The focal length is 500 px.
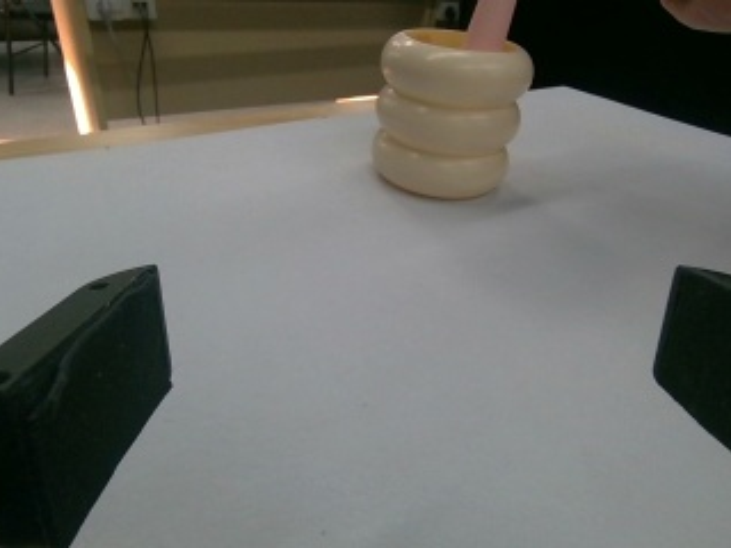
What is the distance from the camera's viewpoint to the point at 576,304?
26.6 cm

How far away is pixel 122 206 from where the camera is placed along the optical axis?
0.31m

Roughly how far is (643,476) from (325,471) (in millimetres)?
116

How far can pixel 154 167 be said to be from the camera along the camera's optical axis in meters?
0.36

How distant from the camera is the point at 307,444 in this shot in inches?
7.06

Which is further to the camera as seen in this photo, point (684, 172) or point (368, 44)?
point (368, 44)

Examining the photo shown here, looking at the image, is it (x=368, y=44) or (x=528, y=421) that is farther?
(x=368, y=44)

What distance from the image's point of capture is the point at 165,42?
4.540 feet

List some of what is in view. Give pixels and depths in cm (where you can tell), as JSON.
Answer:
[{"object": "pink handle", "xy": [492, 23]}, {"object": "cup", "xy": [453, 113], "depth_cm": 32.1}]

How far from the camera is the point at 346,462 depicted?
17.4cm

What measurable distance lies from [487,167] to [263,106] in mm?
1401

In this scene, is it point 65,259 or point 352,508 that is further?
point 65,259

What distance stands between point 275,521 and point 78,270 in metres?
0.17

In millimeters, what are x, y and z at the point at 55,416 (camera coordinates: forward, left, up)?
(60, 38, -18)

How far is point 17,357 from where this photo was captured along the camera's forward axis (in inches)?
2.38

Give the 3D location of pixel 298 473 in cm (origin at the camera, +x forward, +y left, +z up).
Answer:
(16.9, 2.3, -6.9)

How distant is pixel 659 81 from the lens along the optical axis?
2.453 feet

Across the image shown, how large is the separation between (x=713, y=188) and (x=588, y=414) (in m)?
0.33
